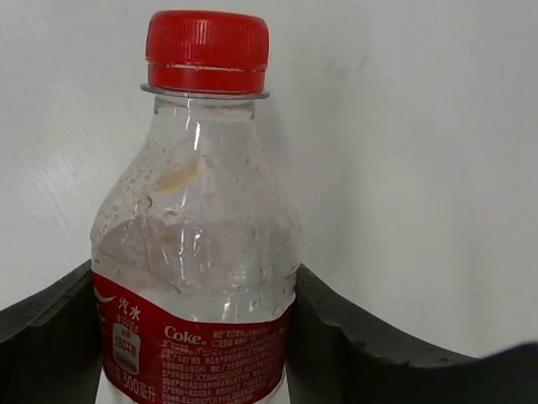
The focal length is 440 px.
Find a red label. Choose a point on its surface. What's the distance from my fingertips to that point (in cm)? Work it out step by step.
Where the fingertips would meet: at (195, 263), depth ≈ 14.9 cm
Red label: at (178, 366), depth ≈ 9.7 cm
Ahead = object depth − fingertip depth = 9.7 − 14.9 = -5.2 cm
Right of the fingertips ≈ -0.2 cm
Down from the fingertips ≈ 1.7 cm
Total distance = √(ahead² + right² + down²) = √((-5.2)² + (-0.2)² + 1.7²) = 5.5 cm
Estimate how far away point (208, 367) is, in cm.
9.7
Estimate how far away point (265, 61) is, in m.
0.103
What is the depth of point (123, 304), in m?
0.099
